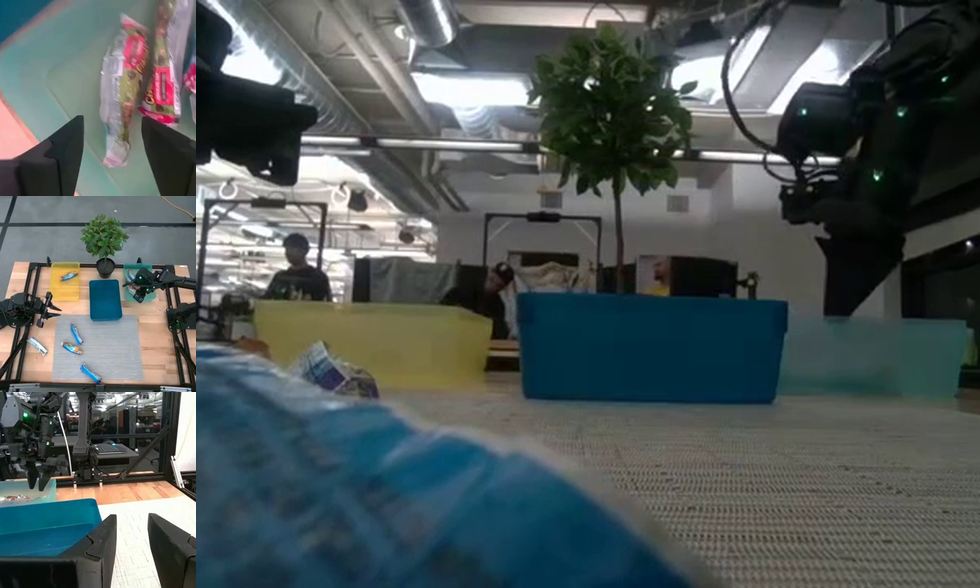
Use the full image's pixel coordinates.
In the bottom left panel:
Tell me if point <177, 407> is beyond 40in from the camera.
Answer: No
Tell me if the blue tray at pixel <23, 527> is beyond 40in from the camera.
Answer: No
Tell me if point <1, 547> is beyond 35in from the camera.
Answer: No
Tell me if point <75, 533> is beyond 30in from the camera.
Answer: No
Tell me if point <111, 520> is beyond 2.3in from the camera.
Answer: Yes
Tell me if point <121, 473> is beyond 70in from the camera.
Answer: No
